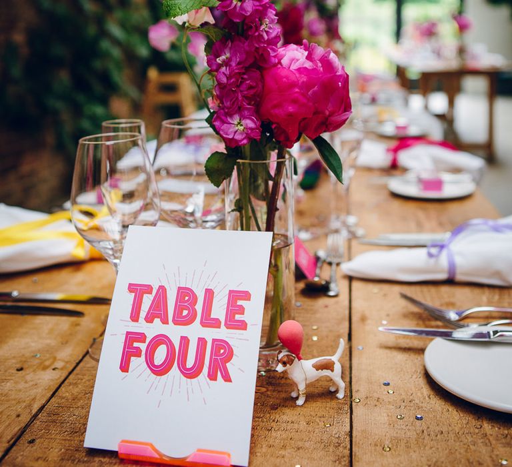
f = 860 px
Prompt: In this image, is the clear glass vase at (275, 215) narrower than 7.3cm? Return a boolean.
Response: True

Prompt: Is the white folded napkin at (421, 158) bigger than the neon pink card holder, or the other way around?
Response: The white folded napkin, by longest dimension.

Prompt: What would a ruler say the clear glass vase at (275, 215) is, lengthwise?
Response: Around 18.1cm, longest side.

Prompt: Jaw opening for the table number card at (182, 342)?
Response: About 12.0cm, judging by the image.

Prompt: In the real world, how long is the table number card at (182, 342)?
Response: Best guess, 17.7cm.

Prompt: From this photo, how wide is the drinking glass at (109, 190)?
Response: Close to 7.4cm.

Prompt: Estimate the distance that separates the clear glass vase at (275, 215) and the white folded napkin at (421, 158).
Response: It's about 85.2cm.

